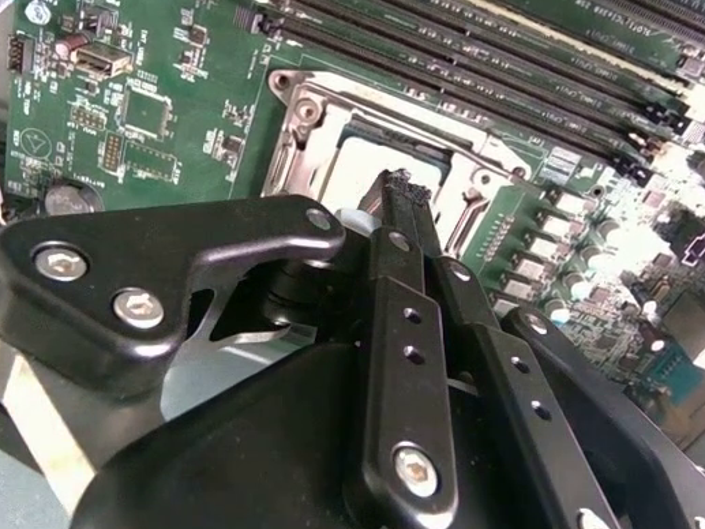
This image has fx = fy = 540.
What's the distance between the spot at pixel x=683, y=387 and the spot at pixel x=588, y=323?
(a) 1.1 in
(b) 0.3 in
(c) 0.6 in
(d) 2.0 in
d
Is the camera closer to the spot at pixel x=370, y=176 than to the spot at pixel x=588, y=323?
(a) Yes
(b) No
a
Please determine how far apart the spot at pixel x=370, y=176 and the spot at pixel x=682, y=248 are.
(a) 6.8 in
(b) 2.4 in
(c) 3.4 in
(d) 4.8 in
d
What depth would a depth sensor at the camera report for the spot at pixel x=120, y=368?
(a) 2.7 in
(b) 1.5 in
a
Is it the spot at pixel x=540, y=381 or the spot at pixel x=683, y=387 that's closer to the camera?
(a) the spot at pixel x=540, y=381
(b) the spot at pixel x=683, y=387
a
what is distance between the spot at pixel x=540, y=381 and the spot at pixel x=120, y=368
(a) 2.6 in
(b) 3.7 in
a
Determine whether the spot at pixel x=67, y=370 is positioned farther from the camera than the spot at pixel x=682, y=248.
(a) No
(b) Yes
a
